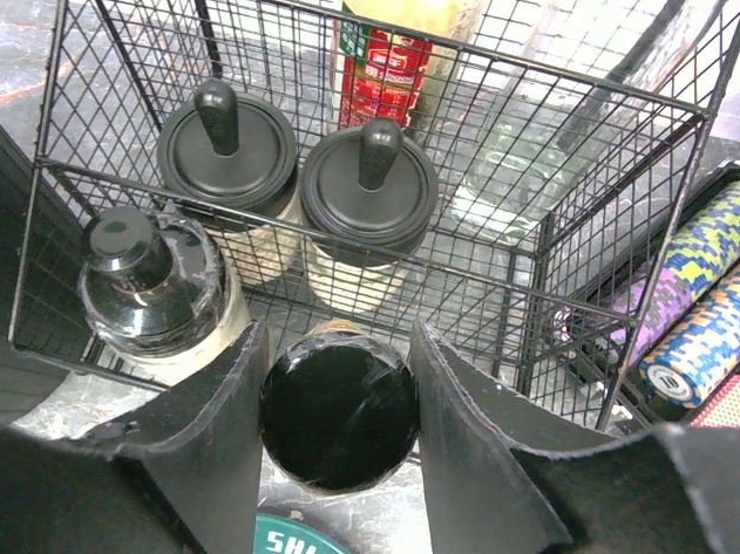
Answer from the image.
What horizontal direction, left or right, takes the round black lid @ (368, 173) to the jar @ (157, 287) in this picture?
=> Left.
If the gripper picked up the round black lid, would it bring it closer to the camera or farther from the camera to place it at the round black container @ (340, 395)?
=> Closer.
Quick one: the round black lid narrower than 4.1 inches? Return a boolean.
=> True
